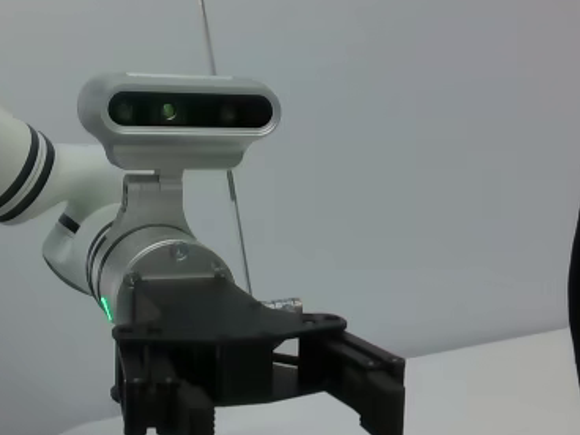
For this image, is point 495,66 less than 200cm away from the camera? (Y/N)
Y
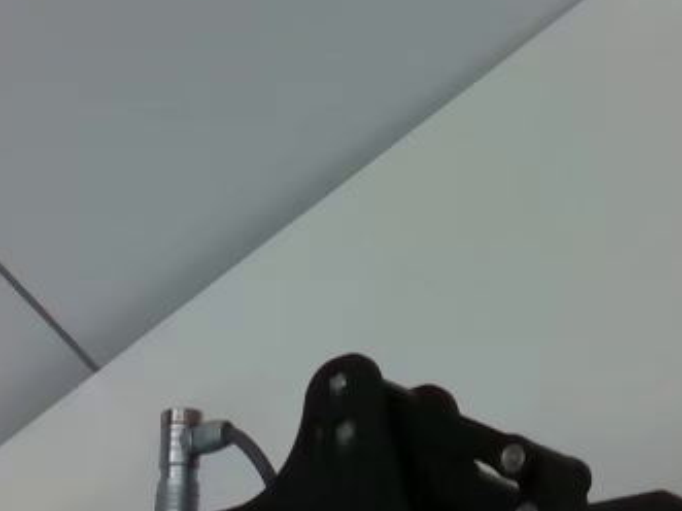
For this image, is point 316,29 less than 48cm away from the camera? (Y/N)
N
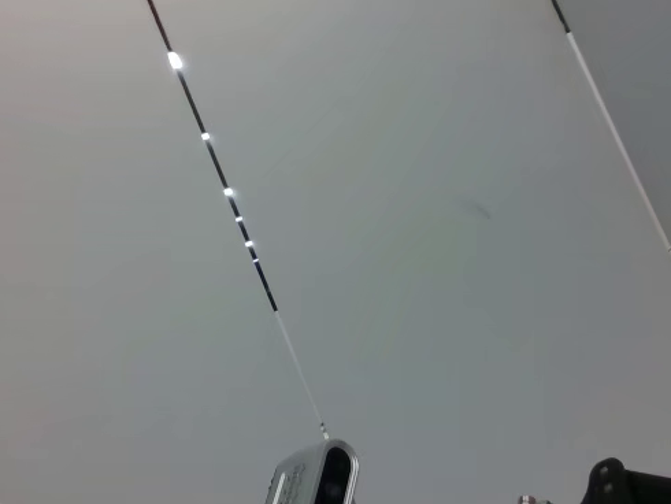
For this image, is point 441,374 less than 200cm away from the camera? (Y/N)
Y
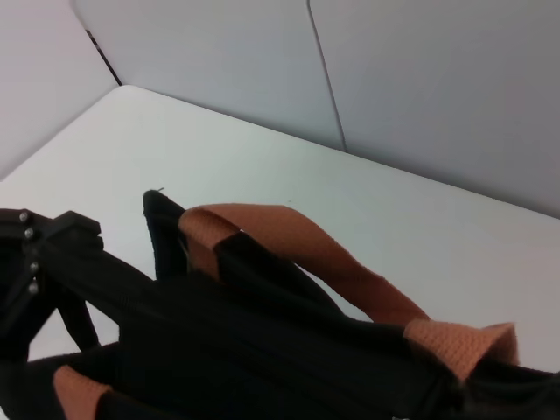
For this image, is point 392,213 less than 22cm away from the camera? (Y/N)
N
